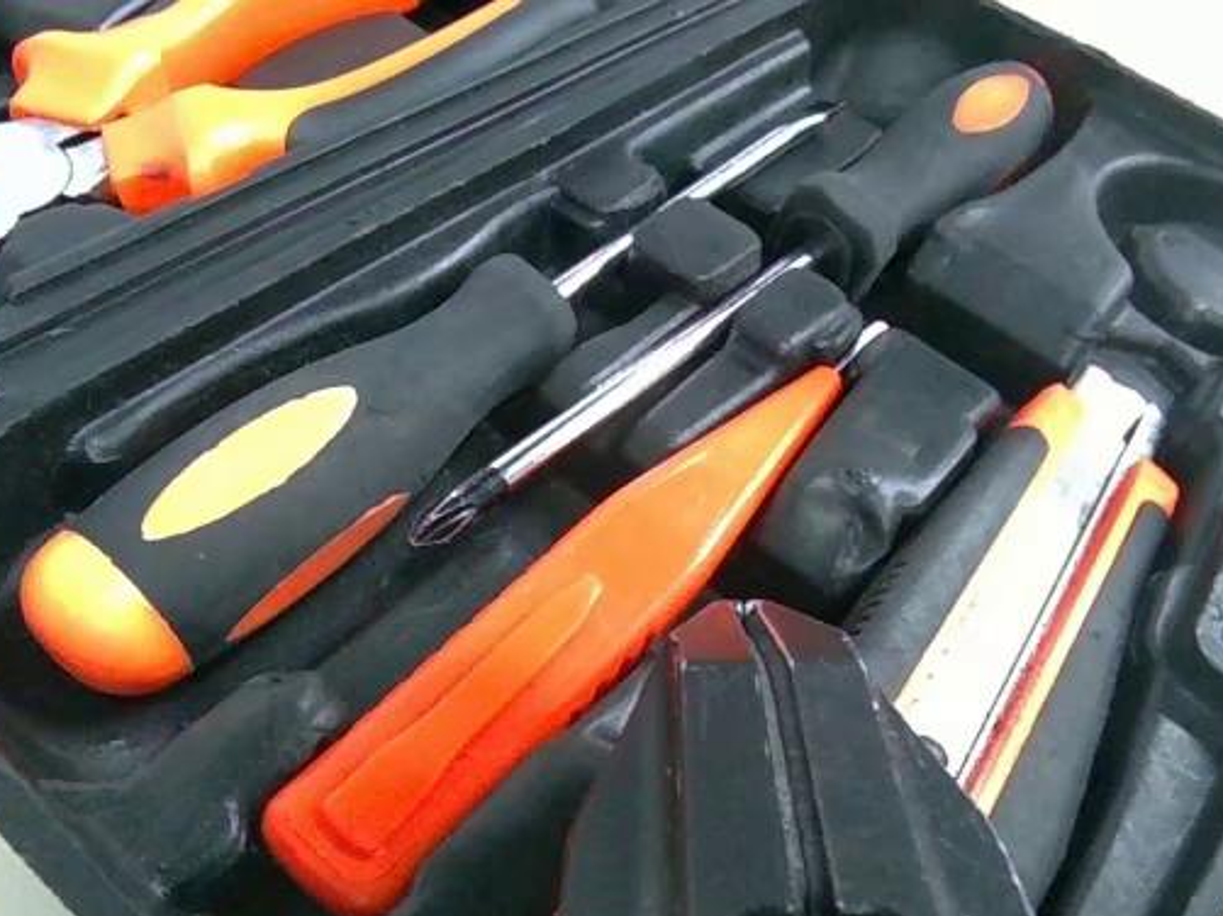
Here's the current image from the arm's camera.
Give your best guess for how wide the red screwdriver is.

0.7 inches

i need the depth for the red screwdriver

4.4 inches

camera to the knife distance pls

5.0 inches

